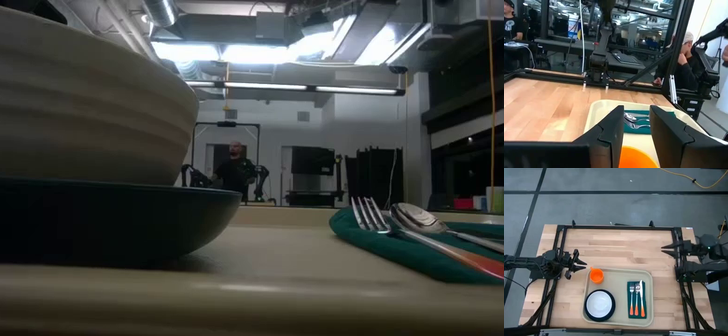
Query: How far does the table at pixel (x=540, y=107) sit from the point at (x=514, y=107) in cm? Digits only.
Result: 7.3
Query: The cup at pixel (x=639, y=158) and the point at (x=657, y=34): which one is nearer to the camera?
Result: cup at pixel (x=639, y=158)
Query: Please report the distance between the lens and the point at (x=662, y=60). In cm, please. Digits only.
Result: 75.7
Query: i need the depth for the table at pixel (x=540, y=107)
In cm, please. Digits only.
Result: 48.8
